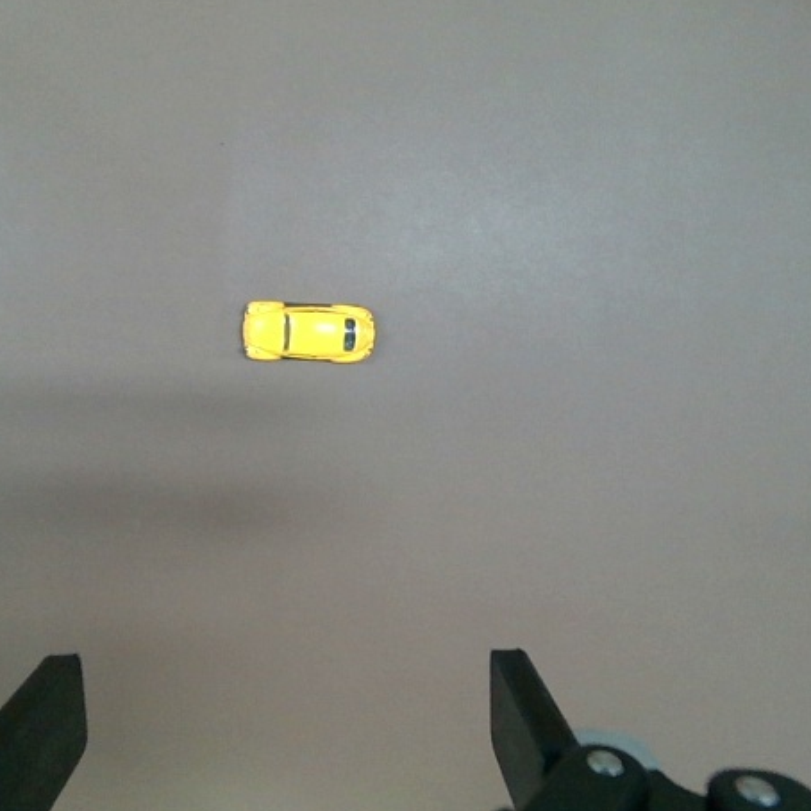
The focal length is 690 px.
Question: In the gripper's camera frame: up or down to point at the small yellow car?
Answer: up

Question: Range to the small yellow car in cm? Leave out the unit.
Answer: 53.7

